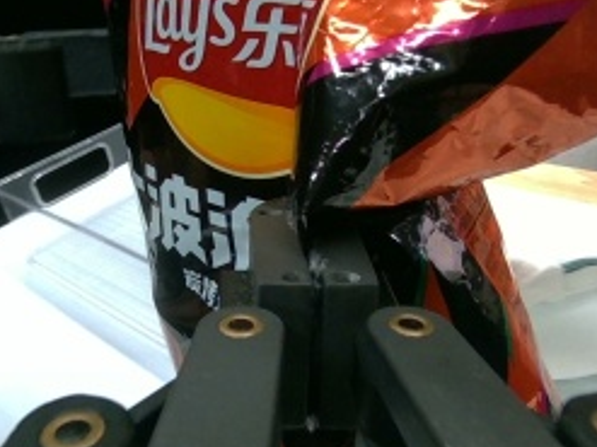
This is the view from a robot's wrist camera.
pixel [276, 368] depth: 6.5cm
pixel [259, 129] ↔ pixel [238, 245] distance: 3.2cm
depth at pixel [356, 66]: 8.4cm
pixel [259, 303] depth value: 8.3cm
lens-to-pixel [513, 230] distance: 42.5cm
